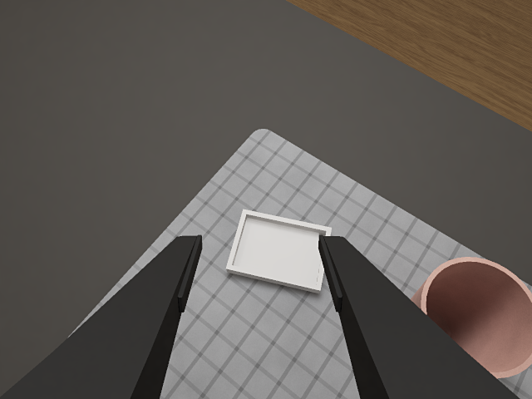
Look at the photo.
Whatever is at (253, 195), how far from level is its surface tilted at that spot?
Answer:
0°
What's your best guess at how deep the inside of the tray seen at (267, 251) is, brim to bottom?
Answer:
0.8 centimetres
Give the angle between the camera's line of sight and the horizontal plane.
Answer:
64°
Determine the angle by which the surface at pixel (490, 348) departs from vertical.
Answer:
6°
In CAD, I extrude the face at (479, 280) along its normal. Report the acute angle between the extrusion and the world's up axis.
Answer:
84°
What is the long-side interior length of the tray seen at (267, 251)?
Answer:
7.6 centimetres
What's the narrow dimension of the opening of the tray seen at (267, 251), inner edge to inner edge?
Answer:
5.1 centimetres
